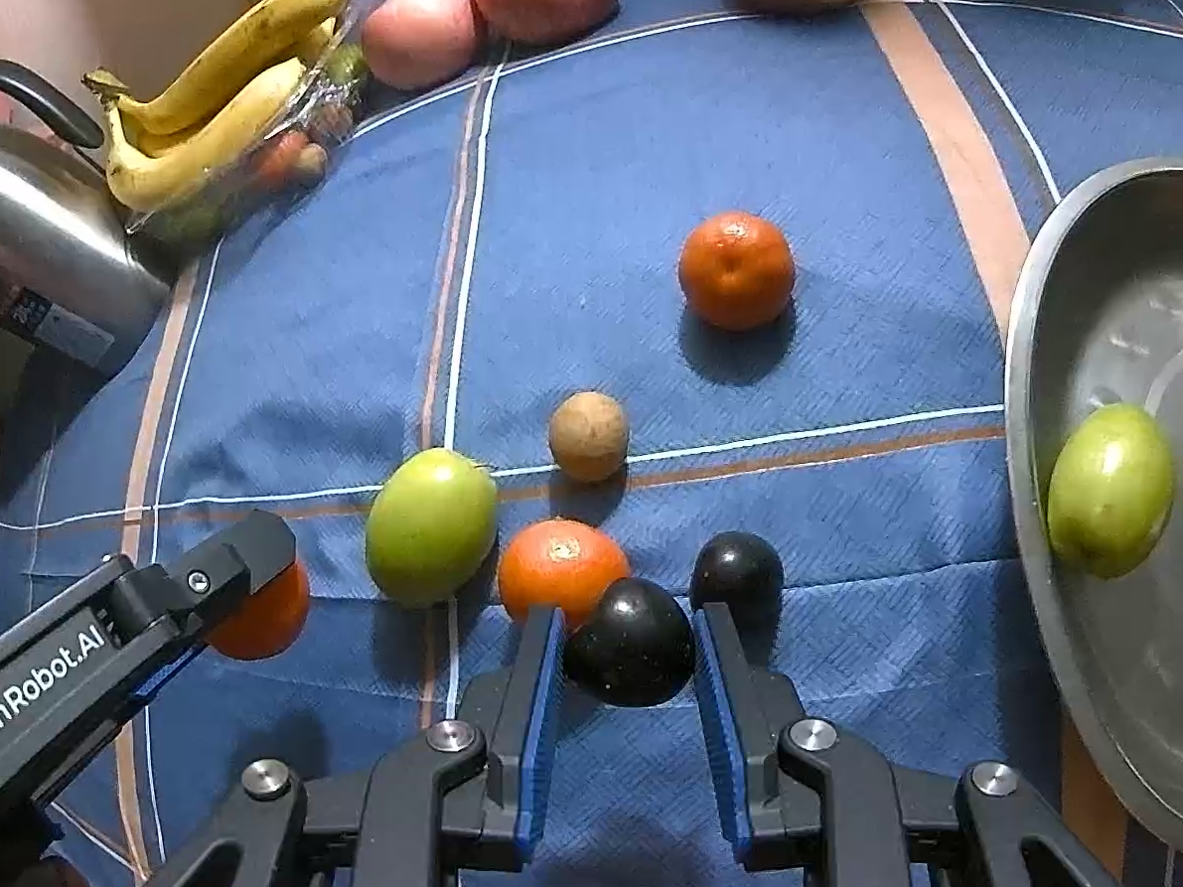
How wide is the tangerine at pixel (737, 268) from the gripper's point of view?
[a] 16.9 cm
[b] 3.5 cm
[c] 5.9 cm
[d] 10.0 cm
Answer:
[b]
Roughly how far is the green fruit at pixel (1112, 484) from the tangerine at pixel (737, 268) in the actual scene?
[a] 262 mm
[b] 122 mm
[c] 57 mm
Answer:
[b]
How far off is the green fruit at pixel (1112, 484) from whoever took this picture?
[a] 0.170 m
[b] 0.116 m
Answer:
[b]
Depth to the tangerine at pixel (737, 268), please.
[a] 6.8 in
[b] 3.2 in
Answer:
[a]
